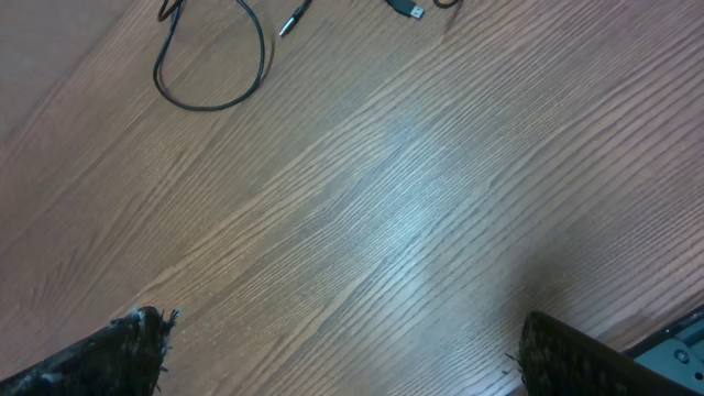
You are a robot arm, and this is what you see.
Find the distance between pixel (123, 43) and the camera.

21.4 in

Let me know the depth of pixel (491, 108).

15.3 in

Please tell me the depth of pixel (556, 138) as seen from the camera.

14.5 in

Pick the farther one: pixel (75, 338) or pixel (617, 94).

pixel (75, 338)

